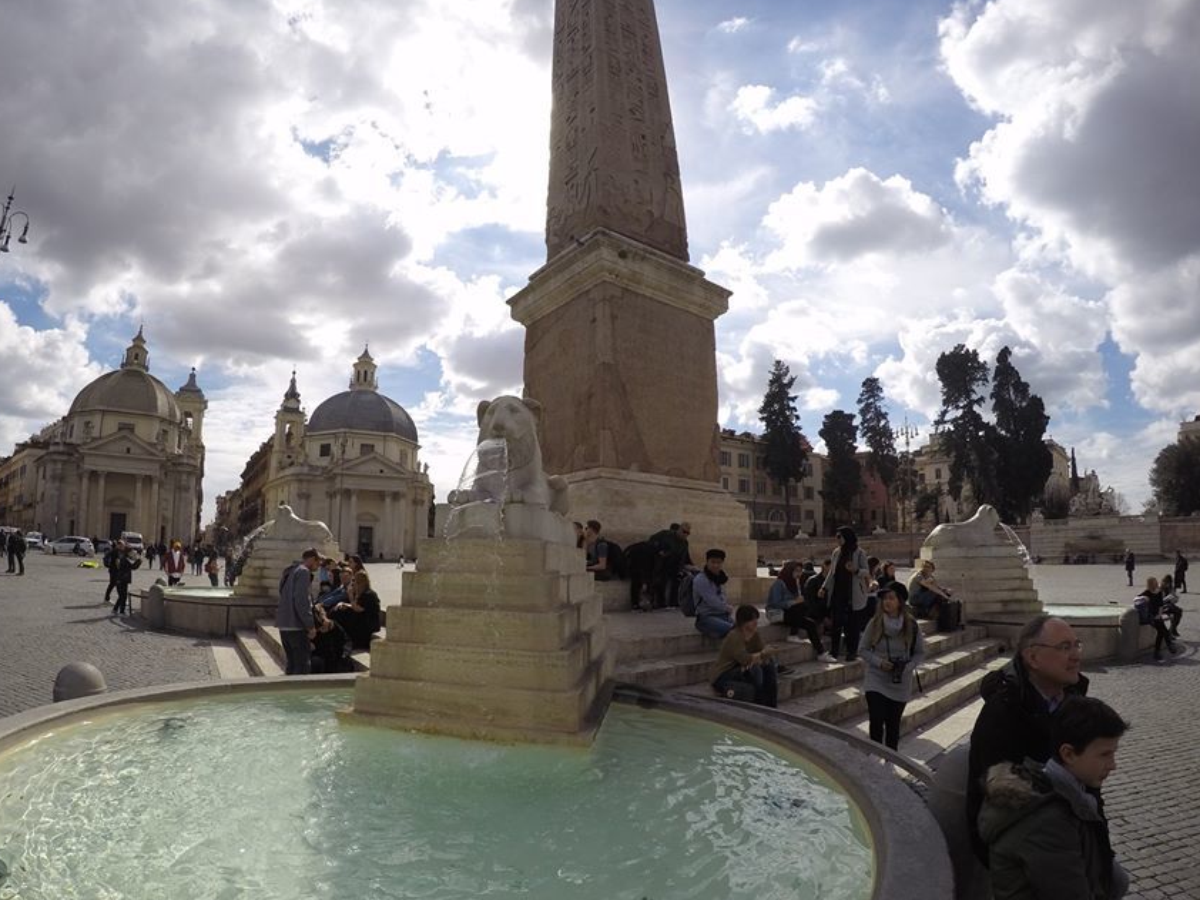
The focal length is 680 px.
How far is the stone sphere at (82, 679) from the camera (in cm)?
472.7
